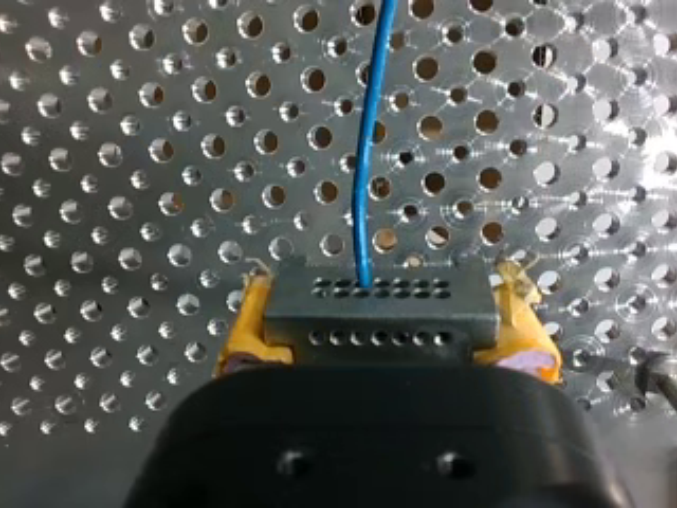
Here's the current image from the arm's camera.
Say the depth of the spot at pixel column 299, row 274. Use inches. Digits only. 5.2
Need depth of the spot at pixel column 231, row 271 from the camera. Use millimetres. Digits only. 253
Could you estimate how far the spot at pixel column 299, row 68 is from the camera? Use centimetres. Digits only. 23.5
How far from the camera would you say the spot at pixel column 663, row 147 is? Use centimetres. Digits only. 21.9
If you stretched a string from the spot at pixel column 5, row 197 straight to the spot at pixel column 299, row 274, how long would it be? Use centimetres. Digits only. 18.3
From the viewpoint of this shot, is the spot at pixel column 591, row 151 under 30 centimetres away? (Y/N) Y
